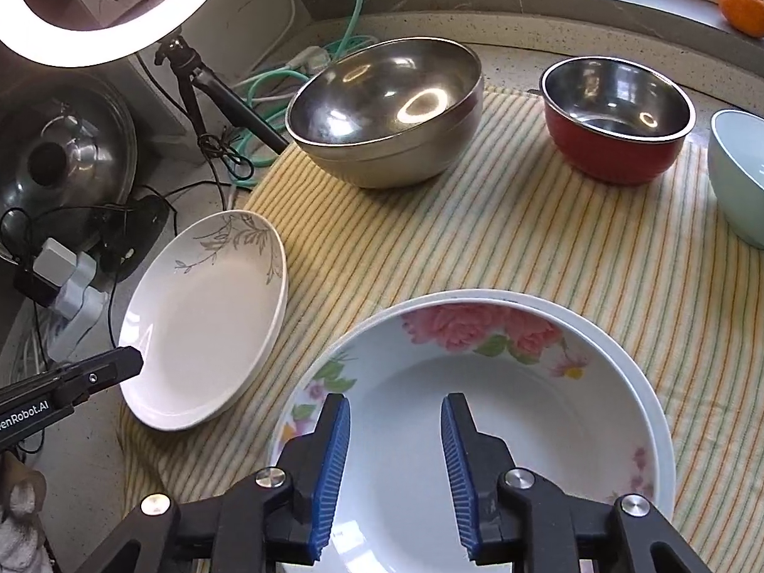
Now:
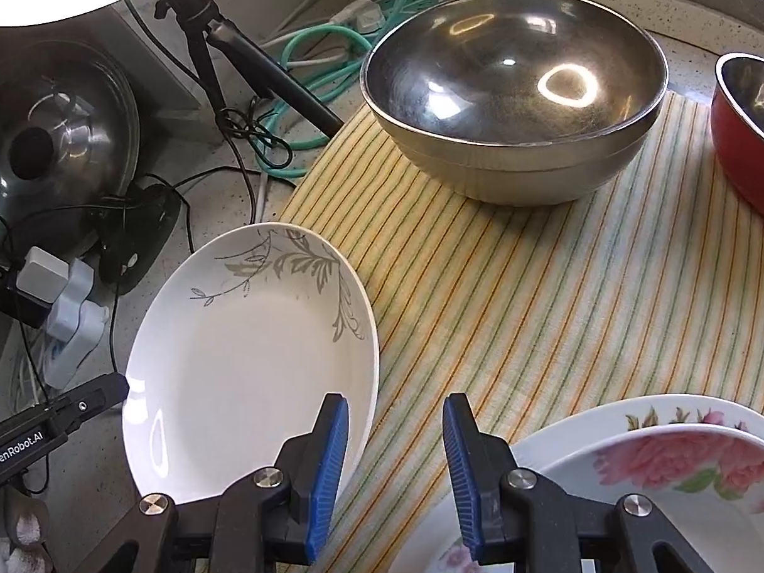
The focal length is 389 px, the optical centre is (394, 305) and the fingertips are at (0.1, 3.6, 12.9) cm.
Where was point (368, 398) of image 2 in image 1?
[277, 305]
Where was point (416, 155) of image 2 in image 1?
[322, 162]
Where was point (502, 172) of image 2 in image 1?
[368, 161]
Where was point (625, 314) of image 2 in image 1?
[456, 251]
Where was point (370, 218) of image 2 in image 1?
[297, 208]
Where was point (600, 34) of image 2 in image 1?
[450, 64]
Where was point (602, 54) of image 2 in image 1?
[452, 78]
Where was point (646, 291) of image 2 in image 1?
[475, 235]
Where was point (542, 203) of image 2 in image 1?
[405, 184]
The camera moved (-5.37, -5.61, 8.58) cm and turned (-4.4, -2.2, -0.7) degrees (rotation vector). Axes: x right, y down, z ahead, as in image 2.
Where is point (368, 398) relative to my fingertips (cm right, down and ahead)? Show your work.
Same point in image 1: (277, 305)
Lens distortion: small
With the camera's turn undone = (277, 305) rotated by (4.4, 2.2, 0.7) degrees = (293, 274)
Shift in y = 274 - 398 = -124 px
Pixels from centre = 274 - 305 = -31 px
Depth = (focal length · move down - pixels from centre · move ahead) / shift = (389 · (-5.61) - (-31) · 8.58) / (-124) = (-2182.29 - (-265.98)) / (-124) = -1916.31 / (-124) = 15.5 cm
Right of the camera = (x - centre x) · depth / focal length = (368 - 394) · 15.5 / 389 = -1.0 cm
Down from the camera = (y - centre y) · depth / focal length = (398 - 305) · 15.5 / 389 = 3.7 cm
Offset = (right, down, depth) - fingertips = (-1.0, 3.7, 15.5) - (0.1, 3.6, 12.9) = (-1.1, 0.1, 2.6) cm
Would closing now pinch that exact spot? no
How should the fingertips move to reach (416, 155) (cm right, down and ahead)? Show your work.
Same point in image 1: (322, 162)
Lens distortion: too large to triangulate
Depth ≈ 15.6 cm
Right of the camera ≈ 0.9 cm
Down from the camera ≈ -6.3 cm
Offset = (right, down, depth) - fingertips = (0.9, -6.3, 15.6) - (0.1, 3.6, 12.9) = (0.8, -9.9, 2.7) cm
Would closing now pinch that exact spot? no
